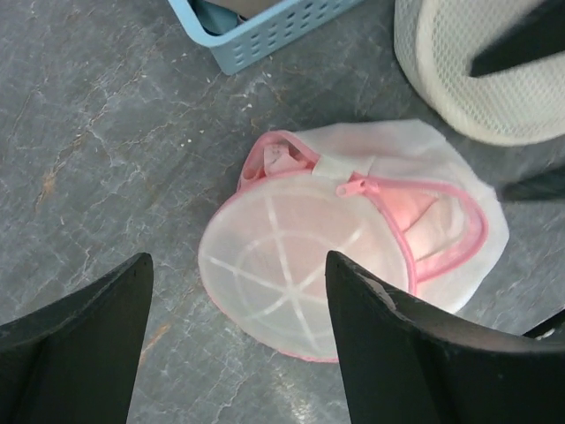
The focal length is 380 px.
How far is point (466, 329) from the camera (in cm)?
7.6
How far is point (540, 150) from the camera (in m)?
0.315
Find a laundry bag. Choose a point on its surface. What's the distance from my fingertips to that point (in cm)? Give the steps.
Where the fingertips would meet: at (237, 261), depth ≈ 14.9 cm
Laundry bag: at (365, 190), depth ≈ 25.2 cm
Forward = object depth − fingertip depth = 25.2 − 14.9 = 10.3 cm
Right of the fingertips ≈ 8.3 cm
Down from the fingertips ≈ -3.4 cm
Total distance = √(forward² + right² + down²) = √(10.3² + 8.3² + (-3.4)²) = 13.7 cm
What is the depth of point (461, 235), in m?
0.264
